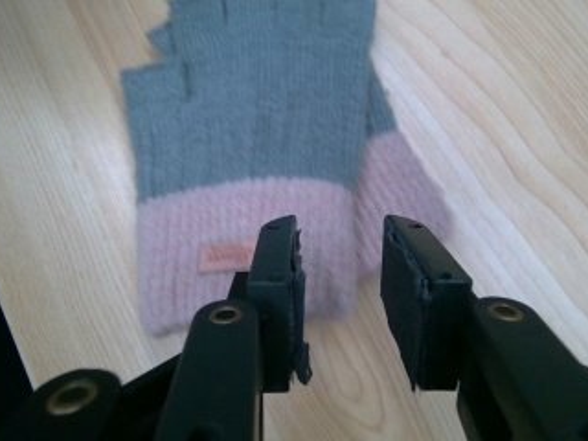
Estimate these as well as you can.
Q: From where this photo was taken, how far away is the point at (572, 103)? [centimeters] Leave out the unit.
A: 18.4
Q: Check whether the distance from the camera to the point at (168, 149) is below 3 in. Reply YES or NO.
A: NO
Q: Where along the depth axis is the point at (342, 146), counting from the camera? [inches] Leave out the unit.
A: 6.7
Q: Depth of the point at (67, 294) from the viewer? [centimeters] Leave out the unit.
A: 17.2
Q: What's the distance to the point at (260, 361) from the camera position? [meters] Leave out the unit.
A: 0.062
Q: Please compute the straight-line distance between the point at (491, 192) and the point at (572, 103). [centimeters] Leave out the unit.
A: 6.1
